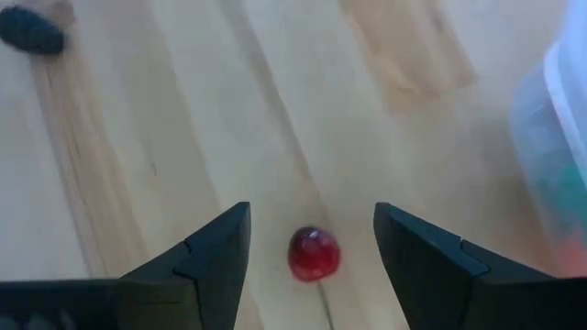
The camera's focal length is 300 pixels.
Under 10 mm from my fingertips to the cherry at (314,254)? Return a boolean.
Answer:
False
